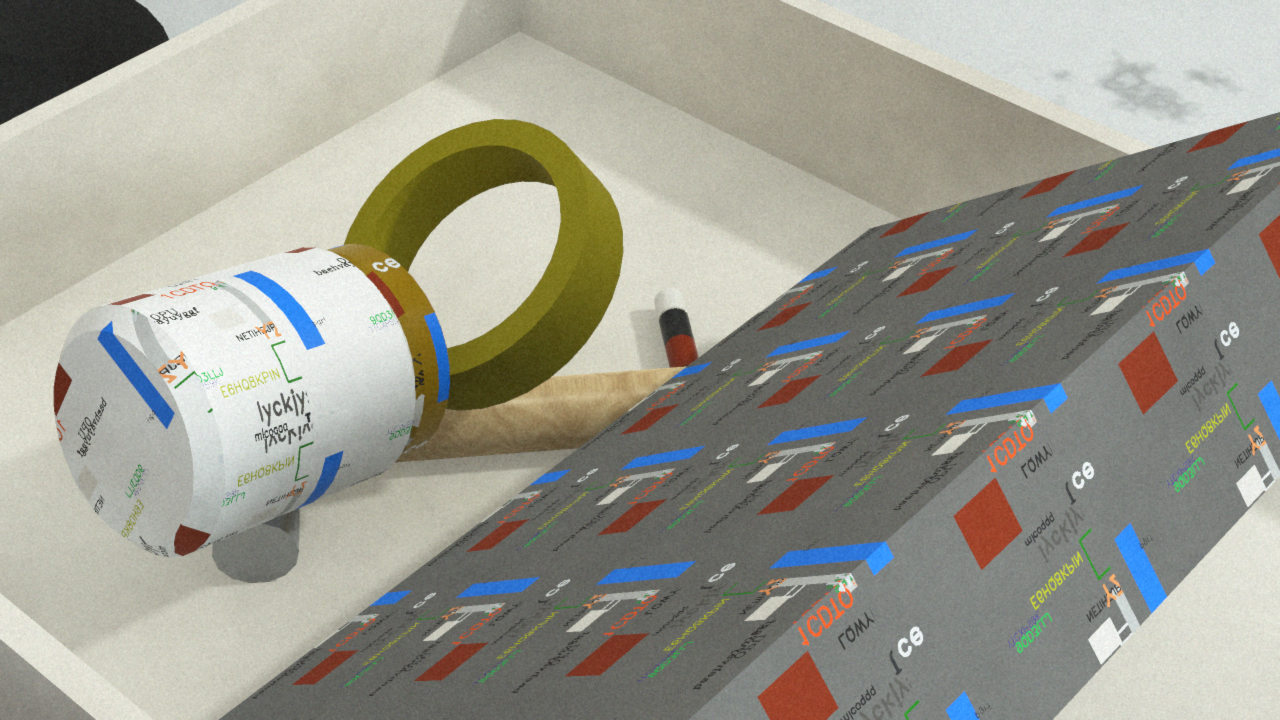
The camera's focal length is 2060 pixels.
- For the surface at x=337, y=90 and the surface at x=330, y=360, how much farther from the camera is the first, in mm?
- about 236 millimetres
- What's the straight distance from the jar at x=248, y=393 over to the surface at x=15, y=695, in mm?
- about 103 millimetres
- Tell me: the surface at x=349, y=205 or the jar at x=248, y=393, which is nearer the camera?
- the jar at x=248, y=393
